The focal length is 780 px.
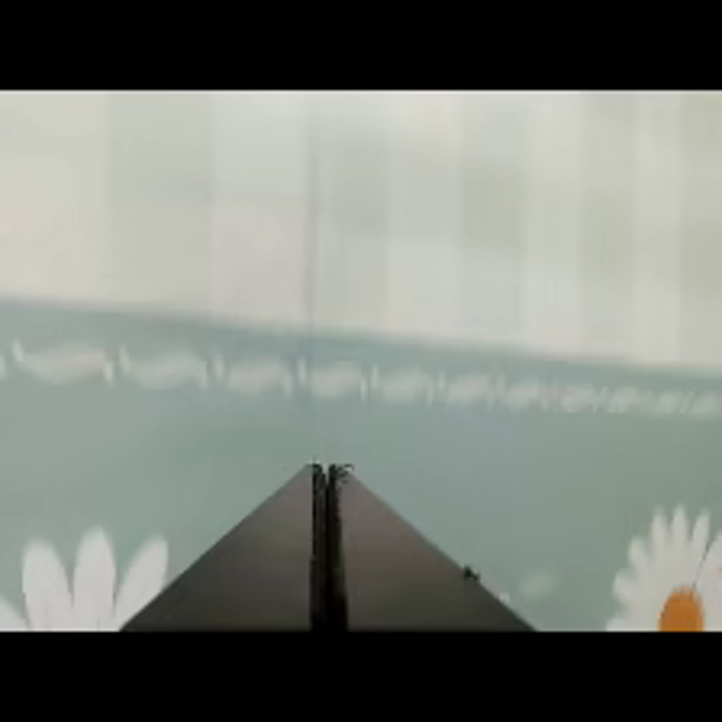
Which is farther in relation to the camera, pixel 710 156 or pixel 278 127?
pixel 710 156

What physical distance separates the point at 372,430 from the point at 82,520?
12.0 centimetres

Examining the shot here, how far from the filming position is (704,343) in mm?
437

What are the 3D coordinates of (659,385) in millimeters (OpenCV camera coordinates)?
(174, 6, 416)

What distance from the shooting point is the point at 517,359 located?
0.365 m

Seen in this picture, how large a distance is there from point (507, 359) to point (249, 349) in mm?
131

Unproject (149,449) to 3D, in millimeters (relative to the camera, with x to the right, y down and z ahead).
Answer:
(-66, 27, 274)

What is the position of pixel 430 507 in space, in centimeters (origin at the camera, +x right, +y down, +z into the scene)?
(4.1, 5.8, 33.6)

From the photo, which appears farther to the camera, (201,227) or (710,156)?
(710,156)

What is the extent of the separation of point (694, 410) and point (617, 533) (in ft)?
0.297

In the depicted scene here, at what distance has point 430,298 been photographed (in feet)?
1.112

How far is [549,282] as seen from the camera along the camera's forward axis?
37.6 centimetres

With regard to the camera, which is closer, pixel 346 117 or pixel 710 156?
pixel 346 117

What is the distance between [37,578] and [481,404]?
19.9 centimetres

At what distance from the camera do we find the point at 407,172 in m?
0.333

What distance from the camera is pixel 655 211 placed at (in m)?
0.419

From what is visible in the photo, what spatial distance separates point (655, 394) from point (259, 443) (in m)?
0.234

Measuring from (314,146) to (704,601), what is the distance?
0.325 m

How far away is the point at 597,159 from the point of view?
0.397 meters

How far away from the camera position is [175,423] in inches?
10.98

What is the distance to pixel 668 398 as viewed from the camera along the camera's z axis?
420 millimetres
